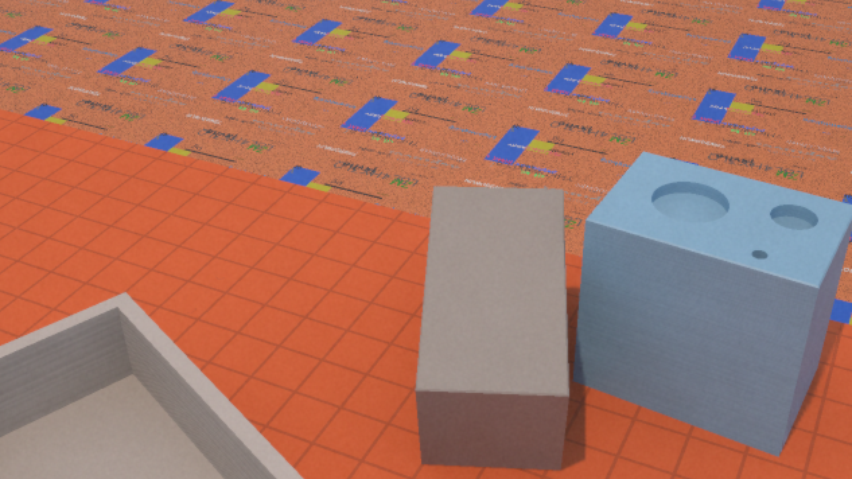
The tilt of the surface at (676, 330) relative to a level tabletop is 90 degrees.
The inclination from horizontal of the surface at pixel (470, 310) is 14 degrees.
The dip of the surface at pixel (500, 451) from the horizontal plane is 76 degrees.
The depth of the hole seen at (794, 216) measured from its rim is 0.5 cm.
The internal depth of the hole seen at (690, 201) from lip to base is 0.4 cm.
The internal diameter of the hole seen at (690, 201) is 2.5 cm.
